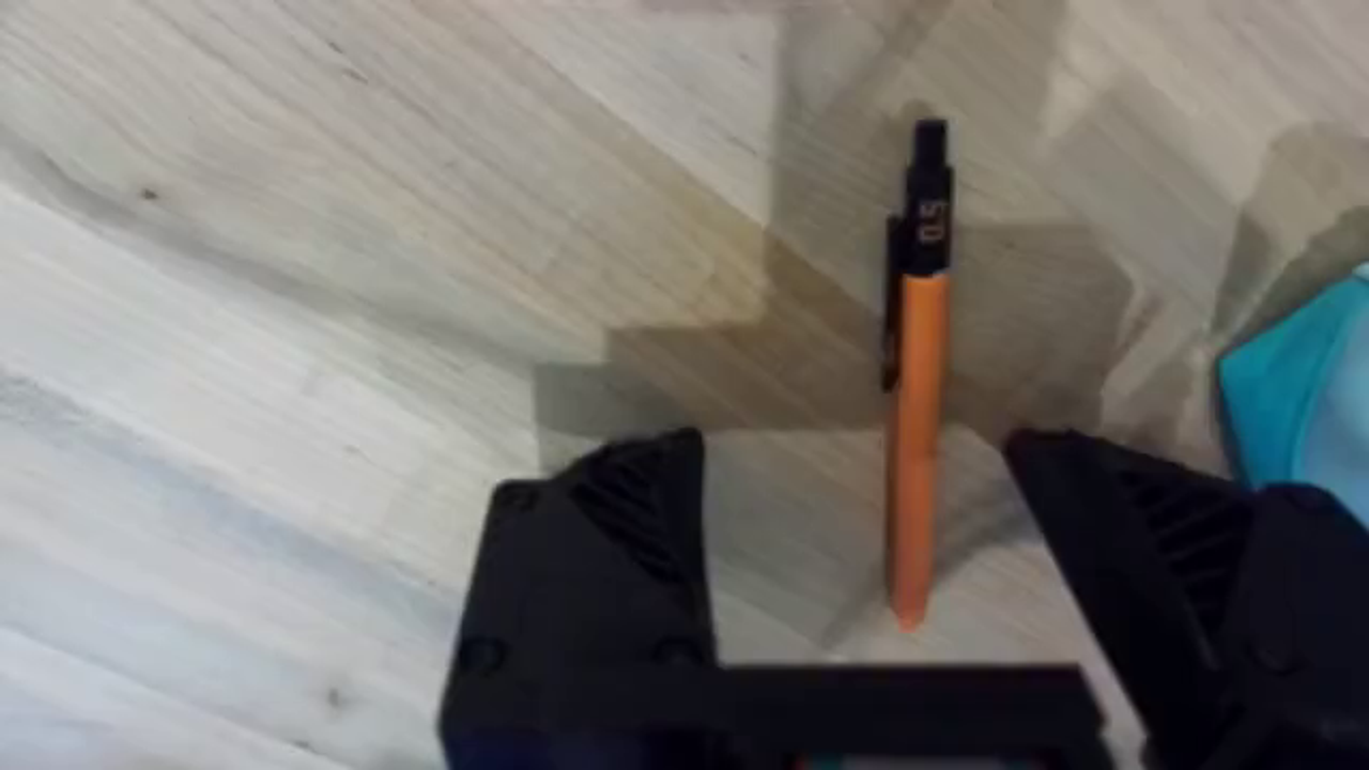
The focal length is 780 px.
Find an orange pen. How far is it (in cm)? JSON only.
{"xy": [920, 232], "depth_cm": 16.8}
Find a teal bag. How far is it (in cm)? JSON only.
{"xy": [1295, 375], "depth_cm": 17.9}
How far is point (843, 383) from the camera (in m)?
0.198
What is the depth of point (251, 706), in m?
0.249
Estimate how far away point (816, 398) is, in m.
0.200
